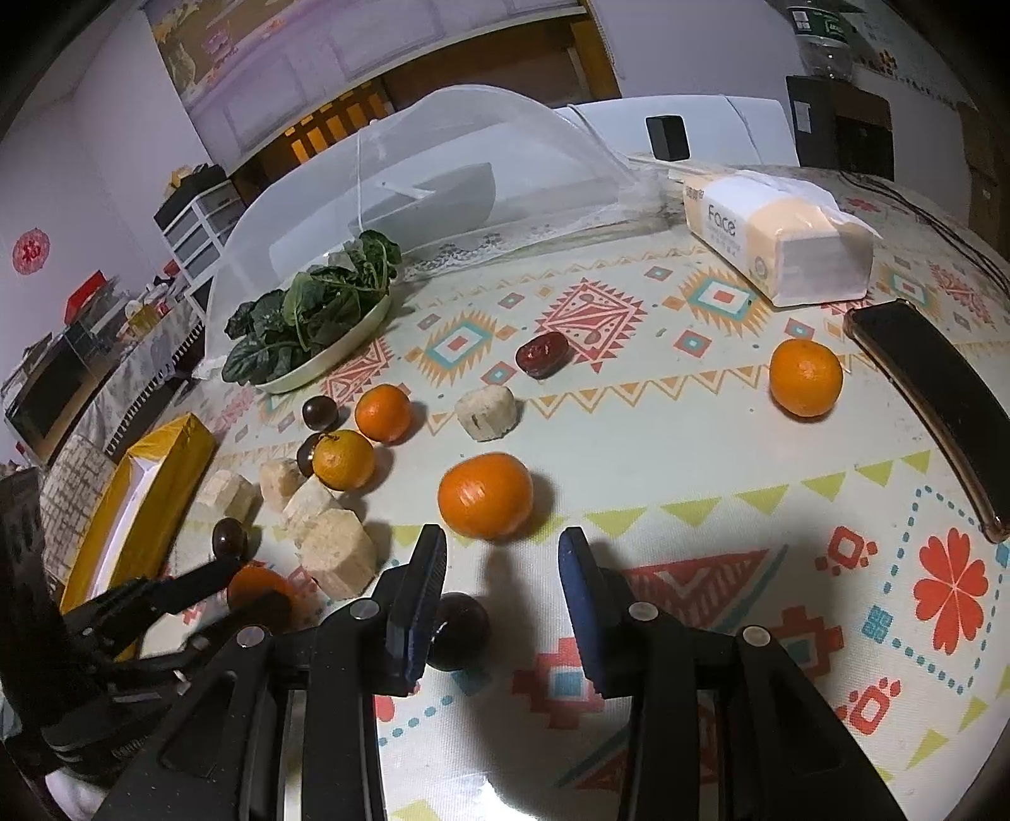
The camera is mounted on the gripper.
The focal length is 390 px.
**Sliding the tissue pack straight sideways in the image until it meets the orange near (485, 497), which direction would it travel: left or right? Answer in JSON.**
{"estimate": "left"}

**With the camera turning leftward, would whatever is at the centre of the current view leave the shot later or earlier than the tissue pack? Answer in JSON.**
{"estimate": "later"}

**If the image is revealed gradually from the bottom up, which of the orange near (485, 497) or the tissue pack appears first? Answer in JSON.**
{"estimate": "the orange"}

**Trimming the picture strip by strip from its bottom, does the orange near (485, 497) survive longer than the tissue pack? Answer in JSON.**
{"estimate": "no"}

